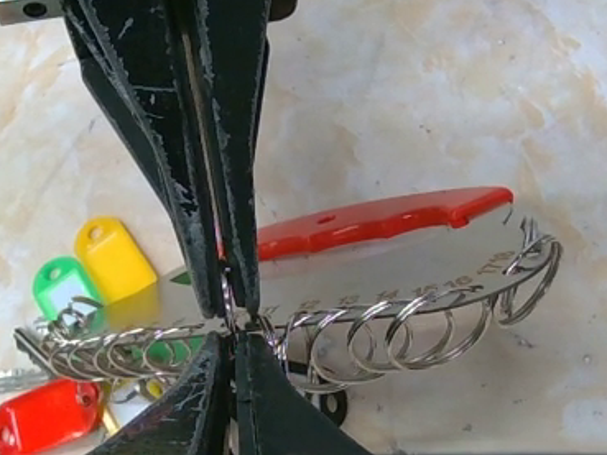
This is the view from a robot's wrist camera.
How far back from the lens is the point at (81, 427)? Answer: 210 millimeters.
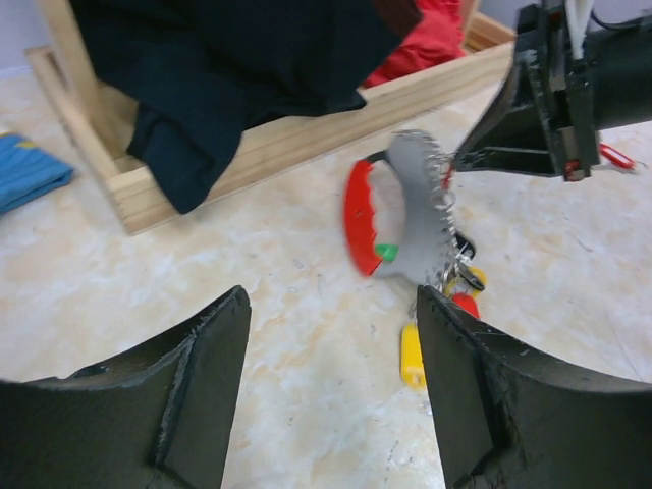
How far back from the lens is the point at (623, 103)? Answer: 205 millimeters.
